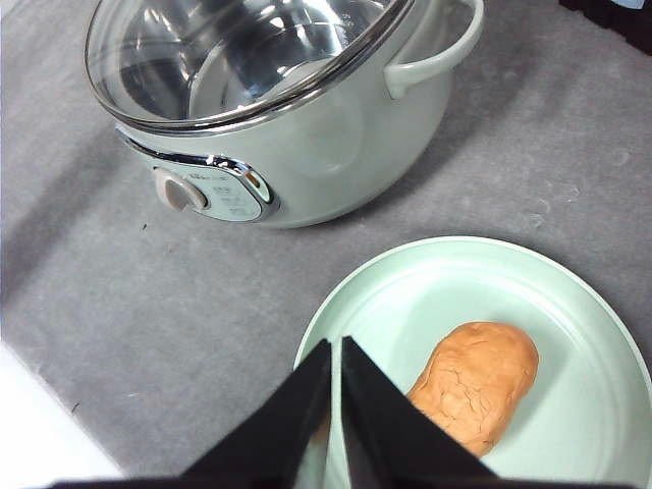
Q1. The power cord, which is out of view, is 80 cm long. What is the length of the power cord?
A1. The power cord is 80 cm long.

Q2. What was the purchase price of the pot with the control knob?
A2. The photo cannot show that.

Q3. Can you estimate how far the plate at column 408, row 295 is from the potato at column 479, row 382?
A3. 9.2 centimeters

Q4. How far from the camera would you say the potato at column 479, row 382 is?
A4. 23.2 centimeters

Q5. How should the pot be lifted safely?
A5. By its side handles, keeping it level.

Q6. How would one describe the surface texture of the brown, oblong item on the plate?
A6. Its surface appears uneven and wrinkled.

